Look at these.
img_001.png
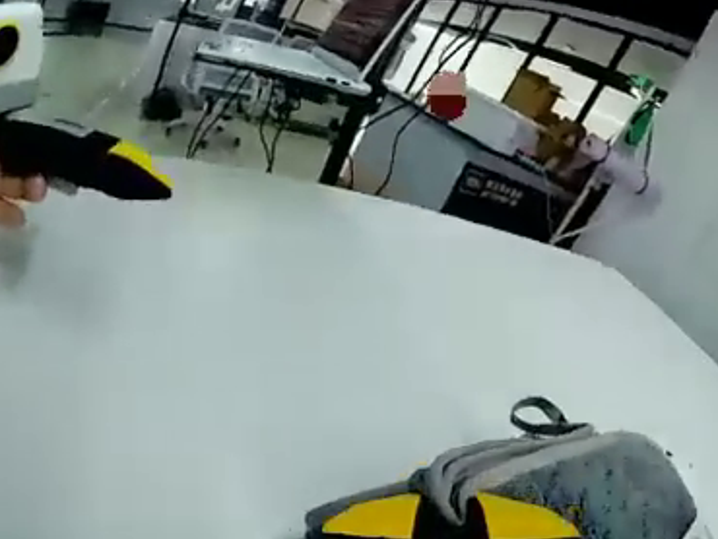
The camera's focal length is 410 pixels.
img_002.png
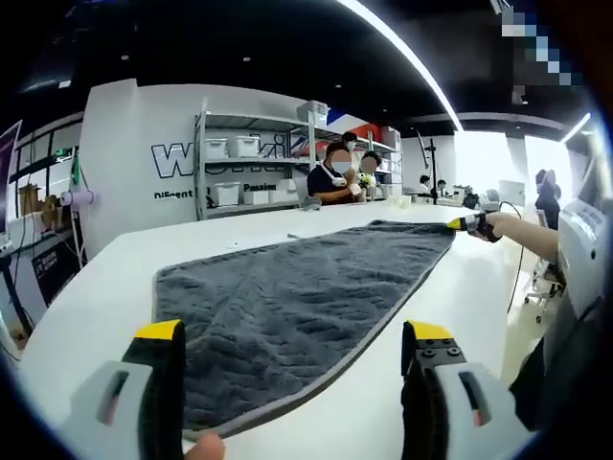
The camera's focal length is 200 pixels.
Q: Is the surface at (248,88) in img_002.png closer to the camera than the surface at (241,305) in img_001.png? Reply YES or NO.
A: NO
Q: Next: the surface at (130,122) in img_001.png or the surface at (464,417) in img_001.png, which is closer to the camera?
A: the surface at (464,417) in img_001.png
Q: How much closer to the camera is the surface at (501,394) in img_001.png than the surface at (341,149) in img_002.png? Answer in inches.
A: 61.7 inches
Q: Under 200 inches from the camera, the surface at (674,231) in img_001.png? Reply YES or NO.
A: YES
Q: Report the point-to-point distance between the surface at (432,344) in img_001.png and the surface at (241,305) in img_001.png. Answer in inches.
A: 6.1 inches
